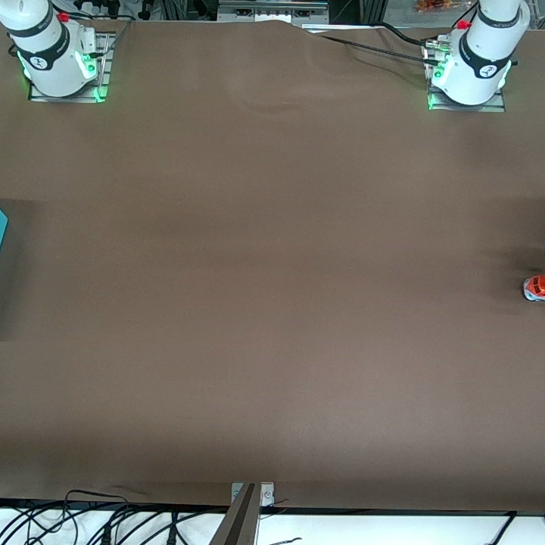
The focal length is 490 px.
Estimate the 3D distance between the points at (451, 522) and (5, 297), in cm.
103.2
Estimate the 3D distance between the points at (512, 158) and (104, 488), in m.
1.170
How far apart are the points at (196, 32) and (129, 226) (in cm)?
57.1
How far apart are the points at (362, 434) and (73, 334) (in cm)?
64.0
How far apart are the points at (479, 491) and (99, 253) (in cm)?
93.2
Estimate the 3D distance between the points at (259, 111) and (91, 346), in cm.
68.2
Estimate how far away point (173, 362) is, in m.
1.041
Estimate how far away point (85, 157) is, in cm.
119.7
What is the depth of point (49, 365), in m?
1.039
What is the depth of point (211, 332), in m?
1.062
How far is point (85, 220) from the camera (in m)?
1.147
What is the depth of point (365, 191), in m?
1.168
